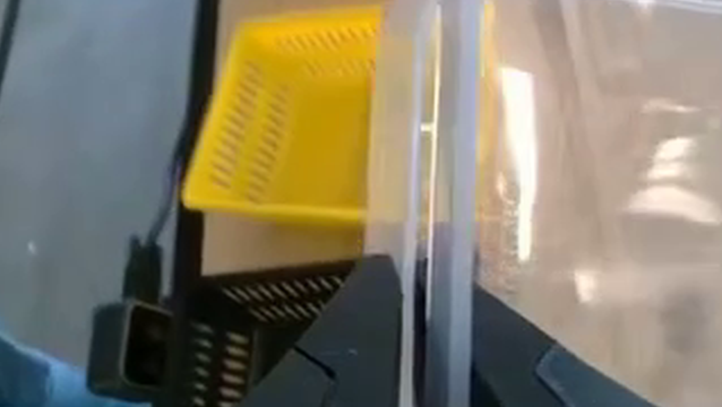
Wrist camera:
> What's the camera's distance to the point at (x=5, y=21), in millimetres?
Close to 2363 mm.
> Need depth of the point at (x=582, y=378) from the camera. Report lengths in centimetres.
The point at (x=582, y=378) sits about 7.0 cm away.
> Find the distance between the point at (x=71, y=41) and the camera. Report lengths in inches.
Somewhere near 83.3 in.
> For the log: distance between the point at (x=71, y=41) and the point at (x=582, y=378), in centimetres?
~228.3 cm
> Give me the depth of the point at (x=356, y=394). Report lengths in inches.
The depth is 2.6 in.
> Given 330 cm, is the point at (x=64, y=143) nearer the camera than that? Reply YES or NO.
YES
